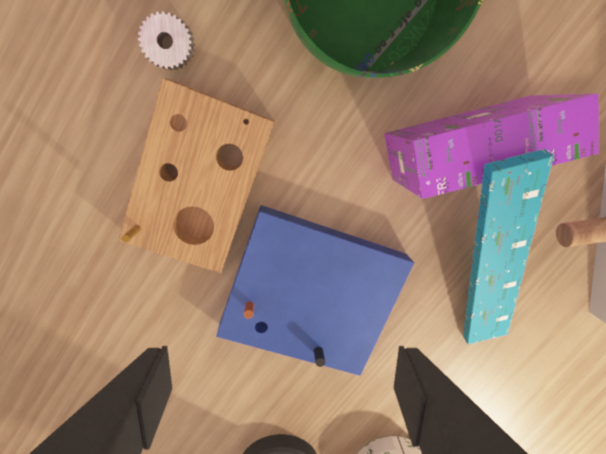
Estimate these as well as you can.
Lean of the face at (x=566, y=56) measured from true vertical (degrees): 90
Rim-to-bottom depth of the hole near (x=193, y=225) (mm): 17
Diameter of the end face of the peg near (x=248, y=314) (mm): 8
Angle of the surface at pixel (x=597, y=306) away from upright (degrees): 0
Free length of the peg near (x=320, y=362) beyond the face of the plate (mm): 18
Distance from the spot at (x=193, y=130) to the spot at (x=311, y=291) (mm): 170
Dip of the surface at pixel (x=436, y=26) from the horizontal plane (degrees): 82
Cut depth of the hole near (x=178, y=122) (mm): 8
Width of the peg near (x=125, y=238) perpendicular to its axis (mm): 6
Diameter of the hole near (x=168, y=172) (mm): 15
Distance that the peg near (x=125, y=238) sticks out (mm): 27
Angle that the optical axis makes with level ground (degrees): 72
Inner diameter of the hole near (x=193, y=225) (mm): 34
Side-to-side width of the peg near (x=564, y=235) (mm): 20
